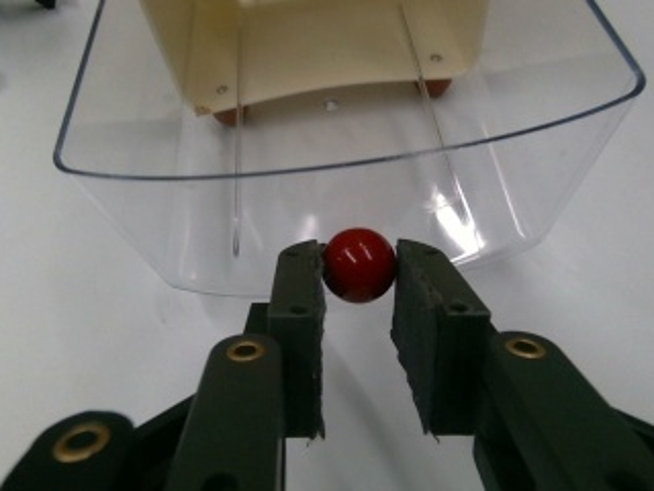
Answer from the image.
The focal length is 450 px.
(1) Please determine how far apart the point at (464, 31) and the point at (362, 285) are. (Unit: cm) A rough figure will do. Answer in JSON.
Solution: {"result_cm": 15}
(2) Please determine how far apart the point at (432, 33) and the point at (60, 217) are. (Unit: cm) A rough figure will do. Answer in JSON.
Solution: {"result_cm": 18}
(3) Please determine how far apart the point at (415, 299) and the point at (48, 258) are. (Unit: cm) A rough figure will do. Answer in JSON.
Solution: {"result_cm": 15}
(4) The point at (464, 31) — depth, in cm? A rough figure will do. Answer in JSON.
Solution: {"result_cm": 20}
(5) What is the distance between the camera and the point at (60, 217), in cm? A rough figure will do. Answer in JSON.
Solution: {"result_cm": 18}
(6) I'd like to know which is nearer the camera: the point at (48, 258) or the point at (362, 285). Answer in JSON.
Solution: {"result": "point at (362, 285)"}
